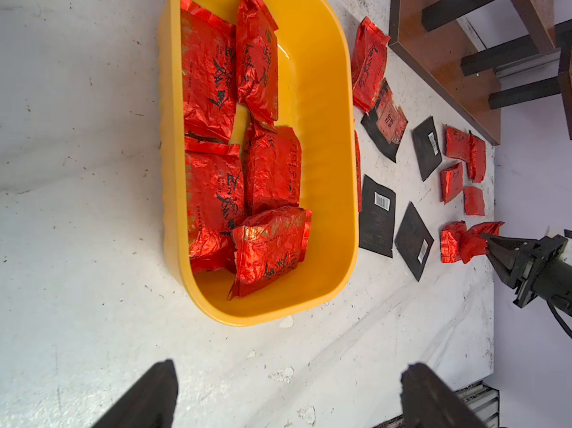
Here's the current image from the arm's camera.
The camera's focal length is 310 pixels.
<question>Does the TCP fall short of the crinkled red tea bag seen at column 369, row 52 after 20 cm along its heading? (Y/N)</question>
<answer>Y.</answer>
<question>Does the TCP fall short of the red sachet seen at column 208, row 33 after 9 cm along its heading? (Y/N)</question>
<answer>Y.</answer>
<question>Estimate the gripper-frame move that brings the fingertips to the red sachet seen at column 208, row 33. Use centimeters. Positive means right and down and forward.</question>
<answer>(-6.5, -9.3, 20.2)</answer>
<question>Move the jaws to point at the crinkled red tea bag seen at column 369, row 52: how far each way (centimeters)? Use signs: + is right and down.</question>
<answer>(9.0, -7.7)</answer>
